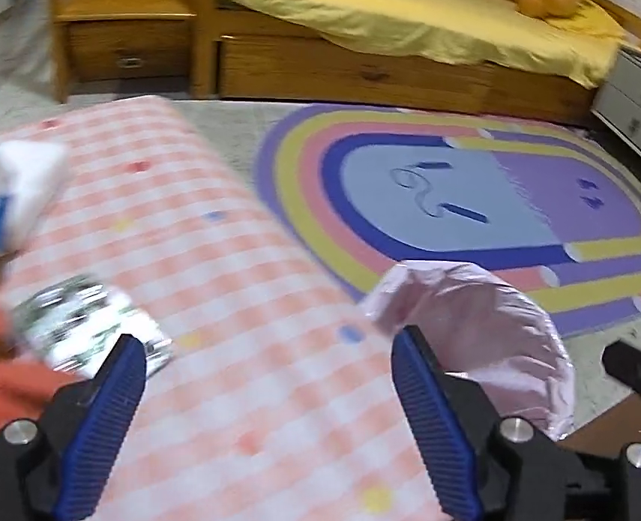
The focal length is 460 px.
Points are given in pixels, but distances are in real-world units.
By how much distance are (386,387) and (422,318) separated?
34.0 centimetres

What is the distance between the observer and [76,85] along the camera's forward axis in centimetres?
126.7

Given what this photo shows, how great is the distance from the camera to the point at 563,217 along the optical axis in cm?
119.5

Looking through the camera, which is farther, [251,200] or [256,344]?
[251,200]

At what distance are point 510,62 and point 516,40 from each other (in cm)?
8.6

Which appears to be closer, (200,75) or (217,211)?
(217,211)

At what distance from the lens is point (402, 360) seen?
0.111 metres

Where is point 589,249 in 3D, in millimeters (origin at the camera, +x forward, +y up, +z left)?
(1119, 18, -744)

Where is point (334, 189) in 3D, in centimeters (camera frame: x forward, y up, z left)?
(109.0, 16.8, -3.5)

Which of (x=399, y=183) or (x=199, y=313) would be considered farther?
(x=399, y=183)

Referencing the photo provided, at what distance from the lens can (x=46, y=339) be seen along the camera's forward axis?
0.219m

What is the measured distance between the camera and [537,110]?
158.7 cm

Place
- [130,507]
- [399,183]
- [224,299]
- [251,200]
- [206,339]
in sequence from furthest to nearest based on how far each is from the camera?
[399,183] > [251,200] > [224,299] > [206,339] > [130,507]

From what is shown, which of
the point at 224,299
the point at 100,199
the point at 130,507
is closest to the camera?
the point at 130,507

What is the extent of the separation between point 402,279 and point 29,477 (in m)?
0.487

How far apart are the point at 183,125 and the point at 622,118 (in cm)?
172.3

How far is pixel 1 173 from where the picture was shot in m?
0.239

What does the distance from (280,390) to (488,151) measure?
1331 millimetres

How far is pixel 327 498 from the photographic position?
0.201 metres

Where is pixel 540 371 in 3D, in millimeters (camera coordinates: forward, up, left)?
(512, -138, -273)

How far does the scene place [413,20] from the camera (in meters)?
1.234

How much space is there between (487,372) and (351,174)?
686mm

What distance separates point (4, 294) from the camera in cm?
24.3
